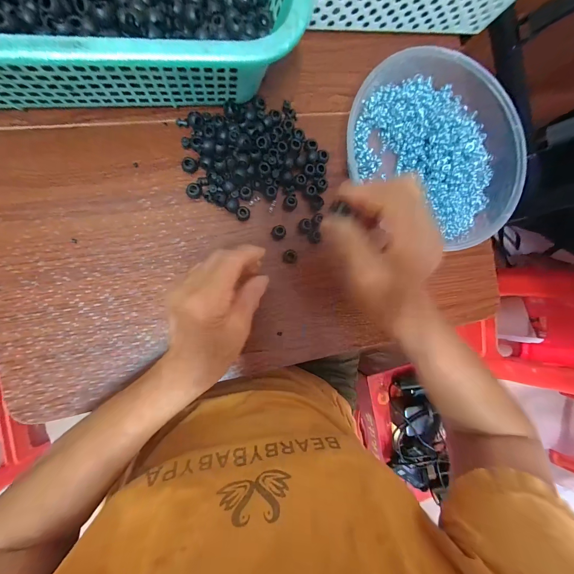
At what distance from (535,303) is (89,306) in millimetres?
1379

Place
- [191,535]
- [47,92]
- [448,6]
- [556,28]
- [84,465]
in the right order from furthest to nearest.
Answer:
[556,28] → [448,6] → [47,92] → [84,465] → [191,535]

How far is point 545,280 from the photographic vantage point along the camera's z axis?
3.007 feet

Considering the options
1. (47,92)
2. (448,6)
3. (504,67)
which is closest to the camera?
(47,92)

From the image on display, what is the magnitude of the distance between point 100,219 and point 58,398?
0.597 feet

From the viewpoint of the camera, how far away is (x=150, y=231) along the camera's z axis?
0.272 m

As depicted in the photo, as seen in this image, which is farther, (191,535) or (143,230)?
(143,230)

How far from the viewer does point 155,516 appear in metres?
0.176

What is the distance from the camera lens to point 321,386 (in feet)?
1.244

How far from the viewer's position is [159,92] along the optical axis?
9.47 inches

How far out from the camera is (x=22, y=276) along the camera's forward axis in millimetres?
247

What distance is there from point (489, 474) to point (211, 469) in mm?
226

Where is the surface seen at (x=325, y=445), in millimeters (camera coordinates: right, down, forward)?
(35, 145, 236)

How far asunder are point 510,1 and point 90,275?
56.3 centimetres

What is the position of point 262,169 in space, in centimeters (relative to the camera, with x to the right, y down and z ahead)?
(-2.6, -12.6, 27.5)

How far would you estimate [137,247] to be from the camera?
10.54 inches

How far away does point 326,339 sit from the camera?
12.07 inches

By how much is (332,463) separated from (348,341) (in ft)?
0.430

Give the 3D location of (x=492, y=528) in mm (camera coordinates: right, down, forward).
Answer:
(135, 159, 171)

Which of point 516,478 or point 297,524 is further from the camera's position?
point 516,478

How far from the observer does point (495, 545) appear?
0.535 ft

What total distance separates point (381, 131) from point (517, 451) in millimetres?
355

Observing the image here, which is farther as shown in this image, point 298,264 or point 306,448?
point 298,264
